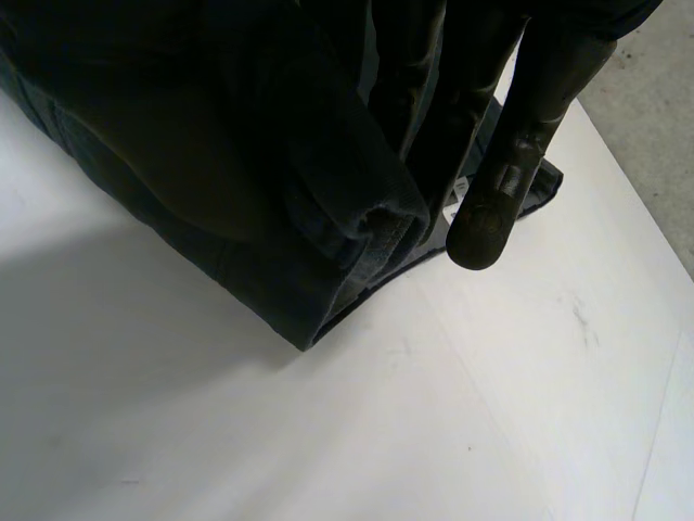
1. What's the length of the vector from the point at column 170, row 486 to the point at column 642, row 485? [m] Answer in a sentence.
The real-world distance between the point at column 170, row 486 and the point at column 642, row 485 is approximately 0.328 m.
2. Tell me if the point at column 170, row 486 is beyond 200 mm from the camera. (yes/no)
No.
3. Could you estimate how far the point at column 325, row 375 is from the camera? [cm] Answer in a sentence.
In this image, the depth of the point at column 325, row 375 is roughly 18.9 cm.
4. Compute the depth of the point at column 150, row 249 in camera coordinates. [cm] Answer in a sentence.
The camera sees the point at column 150, row 249 at a depth of 16.6 cm.
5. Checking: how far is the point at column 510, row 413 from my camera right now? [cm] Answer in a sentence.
In this image, the depth of the point at column 510, row 413 is roughly 25.0 cm.
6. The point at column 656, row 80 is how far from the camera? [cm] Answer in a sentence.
From where the picture was taken, the point at column 656, row 80 is about 56.7 cm away.
